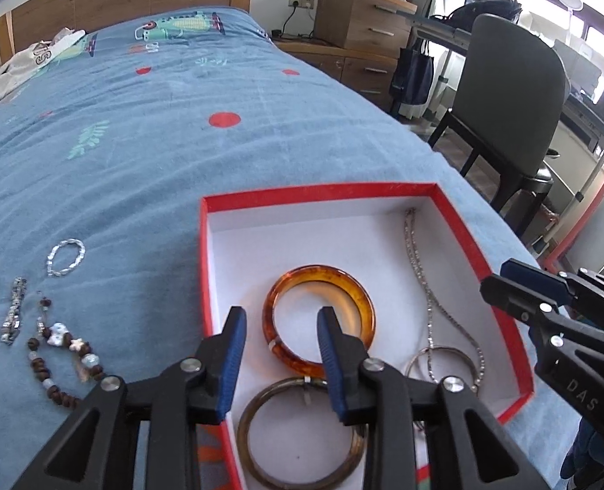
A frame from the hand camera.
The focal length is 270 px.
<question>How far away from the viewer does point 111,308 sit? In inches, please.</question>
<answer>5.9 in</answer>
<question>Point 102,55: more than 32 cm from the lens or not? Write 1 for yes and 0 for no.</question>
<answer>1</answer>
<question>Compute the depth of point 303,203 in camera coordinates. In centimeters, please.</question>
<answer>20.7 cm</answer>
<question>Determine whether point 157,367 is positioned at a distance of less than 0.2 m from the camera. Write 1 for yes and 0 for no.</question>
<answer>1</answer>
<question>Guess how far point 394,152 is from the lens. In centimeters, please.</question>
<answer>32.8 cm</answer>
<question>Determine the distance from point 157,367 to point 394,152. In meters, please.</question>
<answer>0.344 m</answer>
